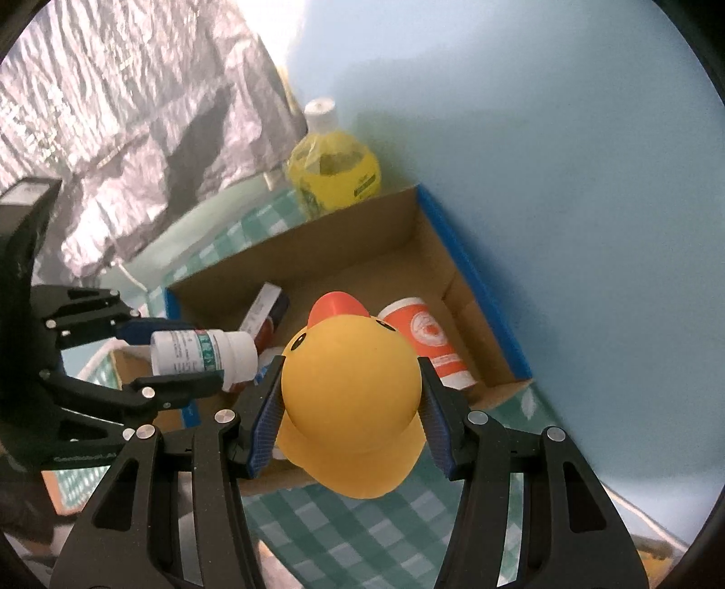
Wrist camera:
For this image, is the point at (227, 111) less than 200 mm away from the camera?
no
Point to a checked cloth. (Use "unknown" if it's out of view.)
(363, 535)
